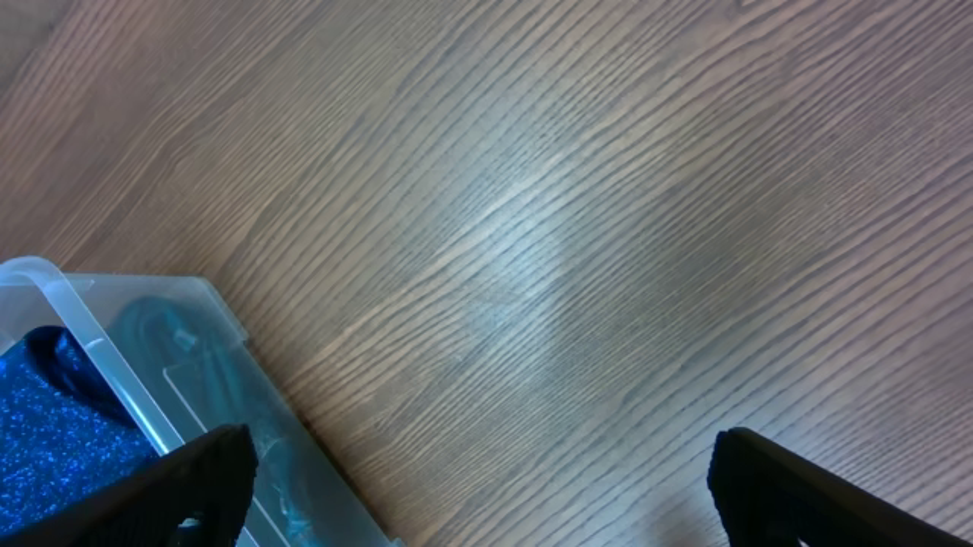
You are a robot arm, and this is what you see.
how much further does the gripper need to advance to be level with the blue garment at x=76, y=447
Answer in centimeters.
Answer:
15.7 cm
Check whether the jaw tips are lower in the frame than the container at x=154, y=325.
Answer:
yes
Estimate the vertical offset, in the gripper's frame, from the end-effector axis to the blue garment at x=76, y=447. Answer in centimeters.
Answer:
down: 15.4 cm
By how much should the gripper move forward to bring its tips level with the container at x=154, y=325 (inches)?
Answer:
8.4 in
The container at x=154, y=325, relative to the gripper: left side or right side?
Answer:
left
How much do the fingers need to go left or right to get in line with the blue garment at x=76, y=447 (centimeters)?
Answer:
left: 25.3 cm
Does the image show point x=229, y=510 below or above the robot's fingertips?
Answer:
below
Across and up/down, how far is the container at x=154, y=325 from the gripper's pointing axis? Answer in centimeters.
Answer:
left: 22.5 cm, down: 10.1 cm
